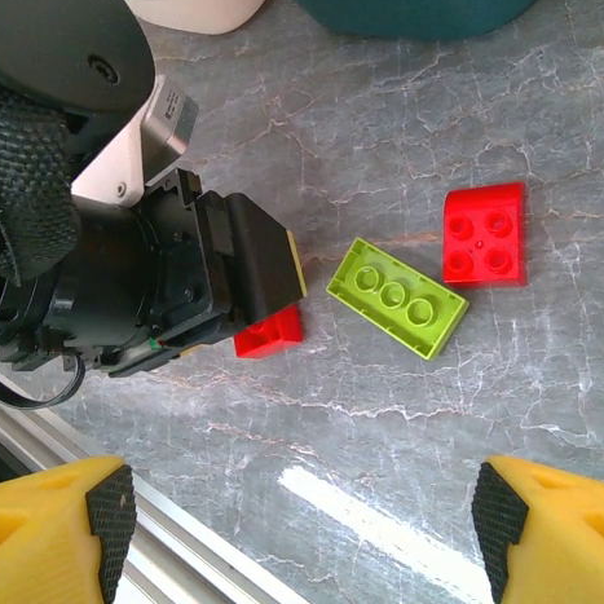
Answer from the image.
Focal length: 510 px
**As the wrist camera sees it, which direction, right or left, takes the gripper away from contact with the lime green oblong brick located at <397, 299>?**
Left

**Poking the lime green oblong brick located at <397, 299> so it moves away from the image's vertical centre line: left or right side?**
Left

